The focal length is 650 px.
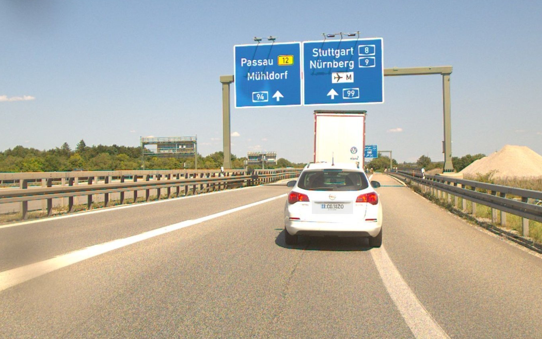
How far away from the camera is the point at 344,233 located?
1048 centimetres

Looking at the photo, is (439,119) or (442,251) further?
(439,119)

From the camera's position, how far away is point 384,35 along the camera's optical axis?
1652 inches

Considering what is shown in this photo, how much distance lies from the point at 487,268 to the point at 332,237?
7.86 feet

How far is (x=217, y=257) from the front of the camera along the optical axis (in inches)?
404

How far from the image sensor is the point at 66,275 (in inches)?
332

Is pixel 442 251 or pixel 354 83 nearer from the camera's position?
pixel 442 251

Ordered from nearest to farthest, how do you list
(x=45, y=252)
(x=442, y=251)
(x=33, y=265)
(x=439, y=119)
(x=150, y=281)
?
(x=150, y=281), (x=33, y=265), (x=45, y=252), (x=442, y=251), (x=439, y=119)

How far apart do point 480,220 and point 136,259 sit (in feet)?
36.1

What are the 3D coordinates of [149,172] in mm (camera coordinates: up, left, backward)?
(-119, 5047, -26830)

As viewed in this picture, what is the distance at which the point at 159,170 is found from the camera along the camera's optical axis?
91.0 feet

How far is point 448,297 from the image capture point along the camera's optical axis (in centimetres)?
750

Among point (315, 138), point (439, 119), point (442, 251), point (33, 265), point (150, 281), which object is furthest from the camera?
point (439, 119)

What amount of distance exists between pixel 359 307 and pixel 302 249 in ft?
13.3

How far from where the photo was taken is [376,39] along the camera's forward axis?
4222 centimetres

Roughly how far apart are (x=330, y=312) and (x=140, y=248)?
17.7ft

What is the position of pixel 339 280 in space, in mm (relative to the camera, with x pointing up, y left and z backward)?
(-1389, -904, -8575)

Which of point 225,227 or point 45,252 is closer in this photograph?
point 45,252

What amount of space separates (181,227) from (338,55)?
2967 centimetres

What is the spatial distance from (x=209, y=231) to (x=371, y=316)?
26.0ft

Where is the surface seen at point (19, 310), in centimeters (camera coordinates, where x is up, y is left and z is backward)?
(-133, 249, -638)

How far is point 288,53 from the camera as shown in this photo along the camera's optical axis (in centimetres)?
4312

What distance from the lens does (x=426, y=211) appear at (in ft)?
68.6
